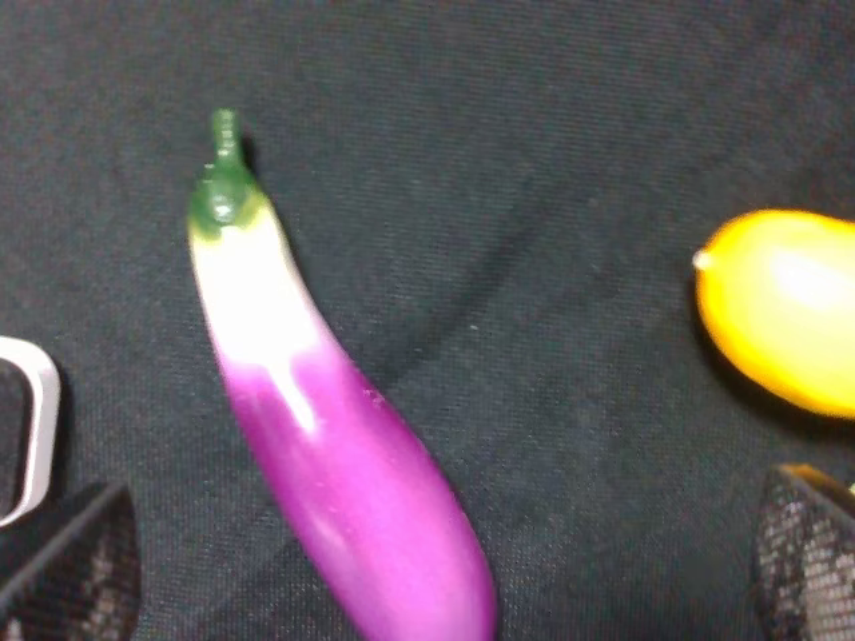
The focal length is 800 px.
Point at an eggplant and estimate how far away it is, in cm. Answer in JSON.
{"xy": [334, 468], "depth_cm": 23.7}
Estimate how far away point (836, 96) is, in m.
0.28
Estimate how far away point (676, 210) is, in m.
0.28
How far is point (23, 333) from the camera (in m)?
0.27
